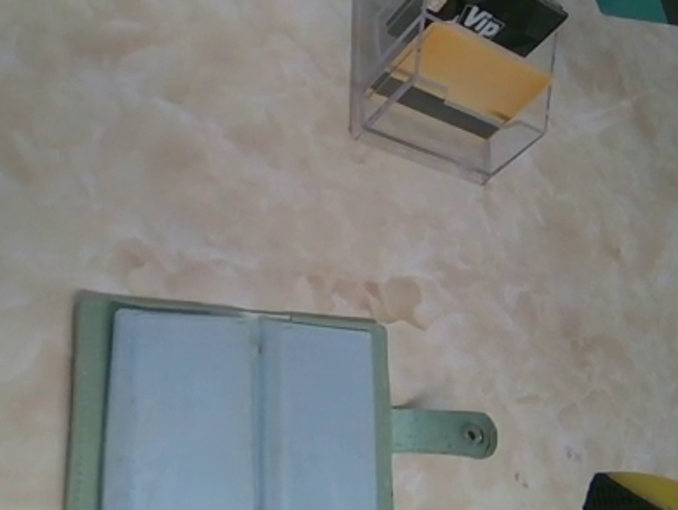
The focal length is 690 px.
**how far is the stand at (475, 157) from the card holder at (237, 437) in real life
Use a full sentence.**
The real-world distance between the card holder at (237, 437) and the stand at (475, 157) is approximately 23.1 centimetres.

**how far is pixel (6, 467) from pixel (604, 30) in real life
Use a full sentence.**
The real-world distance between pixel (604, 30) and pixel (6, 467) is approximately 53.4 centimetres.

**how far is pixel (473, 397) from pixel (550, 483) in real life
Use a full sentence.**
The real-world distance between pixel (550, 483) and pixel (473, 397) is approximately 7.7 centimetres.

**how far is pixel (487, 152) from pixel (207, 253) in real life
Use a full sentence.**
The real-world distance between pixel (207, 253) and pixel (487, 152) is approximately 20.9 centimetres.

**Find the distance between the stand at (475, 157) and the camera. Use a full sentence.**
The depth at the stand at (475, 157) is 42.6 centimetres.

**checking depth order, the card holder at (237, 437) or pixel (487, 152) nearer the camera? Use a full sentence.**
Of pixel (487, 152) and the card holder at (237, 437), the one nearer the lens is the card holder at (237, 437).

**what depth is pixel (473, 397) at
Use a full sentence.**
The camera sees pixel (473, 397) at a depth of 39.1 centimetres.

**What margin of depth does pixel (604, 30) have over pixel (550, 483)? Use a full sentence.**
Along the optical axis, pixel (604, 30) is offset behind pixel (550, 483) by 15.3 centimetres.

